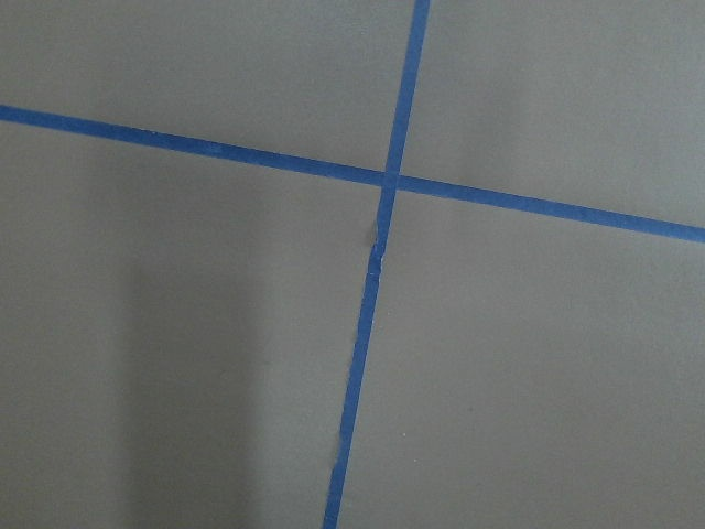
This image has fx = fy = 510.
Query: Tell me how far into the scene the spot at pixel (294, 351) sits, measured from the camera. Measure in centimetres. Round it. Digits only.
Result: 36
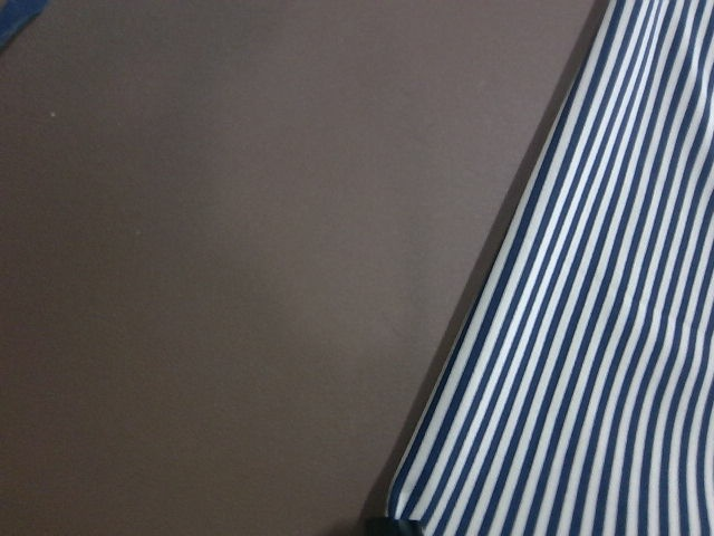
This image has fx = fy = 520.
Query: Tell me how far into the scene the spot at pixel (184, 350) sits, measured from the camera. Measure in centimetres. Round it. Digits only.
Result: 16
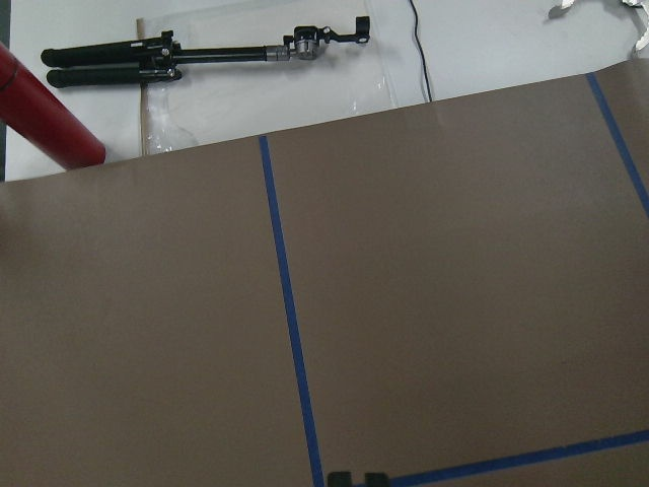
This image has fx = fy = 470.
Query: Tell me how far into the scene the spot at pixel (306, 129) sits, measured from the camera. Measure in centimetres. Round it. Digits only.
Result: 56
